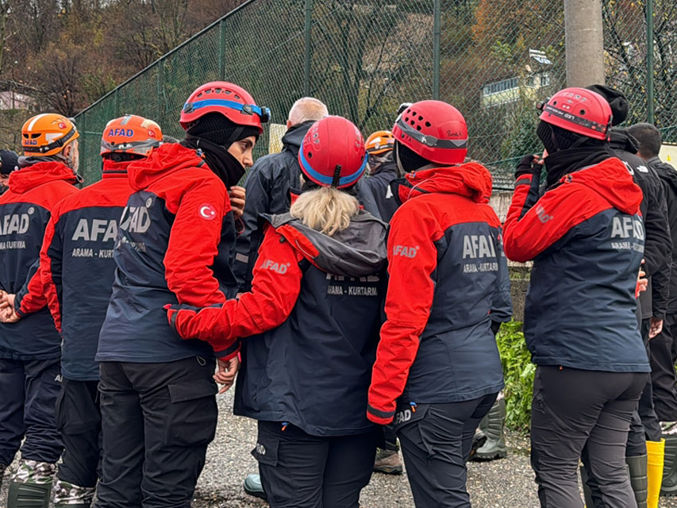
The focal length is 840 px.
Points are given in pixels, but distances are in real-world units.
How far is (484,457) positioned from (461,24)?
139 inches

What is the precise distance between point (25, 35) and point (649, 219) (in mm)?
37983

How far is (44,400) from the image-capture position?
4.29 m

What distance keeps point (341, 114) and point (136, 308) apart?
4899 millimetres

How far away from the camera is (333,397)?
10.6ft

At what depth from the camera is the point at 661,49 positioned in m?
6.83

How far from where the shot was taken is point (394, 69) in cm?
750

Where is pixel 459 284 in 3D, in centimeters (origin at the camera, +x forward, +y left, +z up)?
(332, -48, -12)

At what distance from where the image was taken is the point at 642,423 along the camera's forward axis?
174 inches

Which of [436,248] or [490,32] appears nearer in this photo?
[436,248]

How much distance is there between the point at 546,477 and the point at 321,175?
1596 millimetres

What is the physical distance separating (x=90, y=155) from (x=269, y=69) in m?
8.15

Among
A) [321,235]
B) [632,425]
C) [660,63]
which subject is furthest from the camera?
[660,63]

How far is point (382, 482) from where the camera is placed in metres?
5.32

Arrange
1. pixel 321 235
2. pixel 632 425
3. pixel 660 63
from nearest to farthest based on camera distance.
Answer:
pixel 321 235 < pixel 632 425 < pixel 660 63

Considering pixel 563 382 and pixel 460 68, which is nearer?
pixel 563 382

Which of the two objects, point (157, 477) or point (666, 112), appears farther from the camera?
point (666, 112)

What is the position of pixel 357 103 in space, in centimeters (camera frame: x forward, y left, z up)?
(786, -18, 141)

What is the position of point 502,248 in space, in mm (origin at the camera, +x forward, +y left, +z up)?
(3604, -703, 25)

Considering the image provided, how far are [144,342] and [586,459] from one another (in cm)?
199

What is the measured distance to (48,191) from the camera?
4576 mm

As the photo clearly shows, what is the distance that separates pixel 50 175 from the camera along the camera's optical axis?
182 inches

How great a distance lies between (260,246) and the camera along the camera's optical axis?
3.35 metres
